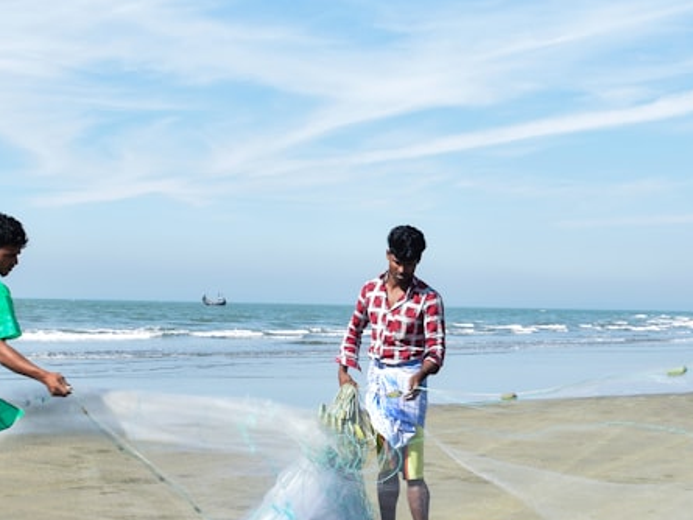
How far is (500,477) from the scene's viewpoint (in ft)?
18.4

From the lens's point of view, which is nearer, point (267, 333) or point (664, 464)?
point (664, 464)

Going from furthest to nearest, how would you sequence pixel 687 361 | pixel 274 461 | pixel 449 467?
pixel 687 361 > pixel 449 467 > pixel 274 461

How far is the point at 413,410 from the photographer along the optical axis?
6.24 metres

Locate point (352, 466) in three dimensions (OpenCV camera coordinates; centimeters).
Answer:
(4, 113, 622)

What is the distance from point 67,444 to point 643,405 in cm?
364

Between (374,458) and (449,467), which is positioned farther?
(449,467)

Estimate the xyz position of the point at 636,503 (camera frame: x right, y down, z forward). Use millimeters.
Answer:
(1304, 1098, 4995)

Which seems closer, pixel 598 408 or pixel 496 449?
pixel 496 449

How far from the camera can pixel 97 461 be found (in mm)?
6596

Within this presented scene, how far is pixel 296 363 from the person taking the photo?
25179 millimetres

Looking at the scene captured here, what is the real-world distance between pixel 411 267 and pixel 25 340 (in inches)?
1267

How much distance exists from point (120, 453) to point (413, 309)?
1.91m

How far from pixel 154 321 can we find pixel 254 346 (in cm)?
2311

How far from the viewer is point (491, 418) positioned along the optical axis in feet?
20.4

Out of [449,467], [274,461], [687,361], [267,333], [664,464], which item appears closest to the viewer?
[664,464]

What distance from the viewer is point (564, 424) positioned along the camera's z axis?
593cm

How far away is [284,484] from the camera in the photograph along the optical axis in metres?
5.95

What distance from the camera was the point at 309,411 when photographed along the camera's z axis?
6104 mm

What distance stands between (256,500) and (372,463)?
0.73 metres

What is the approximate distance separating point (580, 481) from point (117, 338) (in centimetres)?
3434

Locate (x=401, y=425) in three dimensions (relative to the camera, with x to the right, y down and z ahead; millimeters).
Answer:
(308, 918, 6244)

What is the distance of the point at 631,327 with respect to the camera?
64658 millimetres
